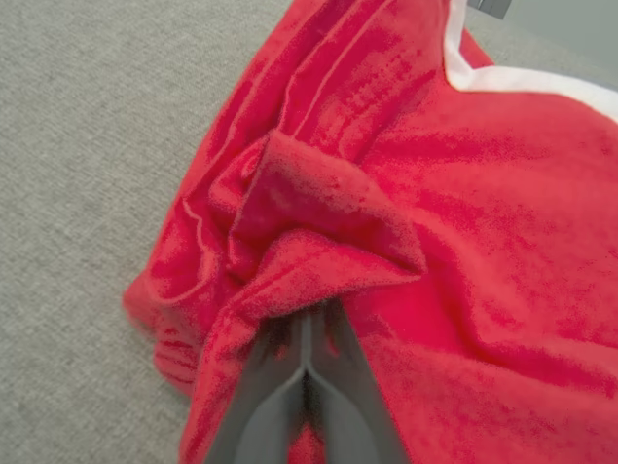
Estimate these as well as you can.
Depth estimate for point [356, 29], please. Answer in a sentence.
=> The depth is 13.4 cm.
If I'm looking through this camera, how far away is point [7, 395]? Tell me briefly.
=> 10.0 cm.
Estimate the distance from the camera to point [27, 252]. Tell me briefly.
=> Roughly 12.2 cm from the viewpoint.
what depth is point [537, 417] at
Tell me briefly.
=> Depth: 10.1 cm.
